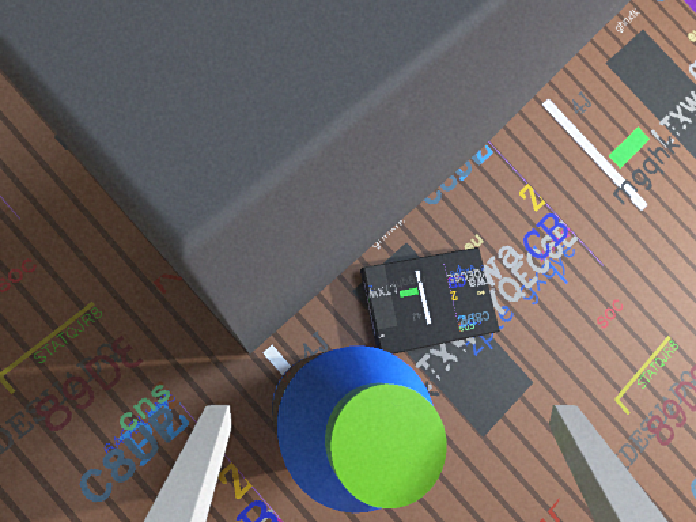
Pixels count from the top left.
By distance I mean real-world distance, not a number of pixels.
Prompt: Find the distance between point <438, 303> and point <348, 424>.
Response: About 0.16 meters.

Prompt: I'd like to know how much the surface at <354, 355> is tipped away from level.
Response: About 64 degrees.

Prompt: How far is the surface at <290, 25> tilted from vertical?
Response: About 90 degrees.

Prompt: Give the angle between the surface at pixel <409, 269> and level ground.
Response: About 0 degrees.

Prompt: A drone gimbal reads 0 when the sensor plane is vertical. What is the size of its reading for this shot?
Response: About 75 degrees.

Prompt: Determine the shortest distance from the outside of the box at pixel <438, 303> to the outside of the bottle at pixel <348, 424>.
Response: About 0.01 meters.

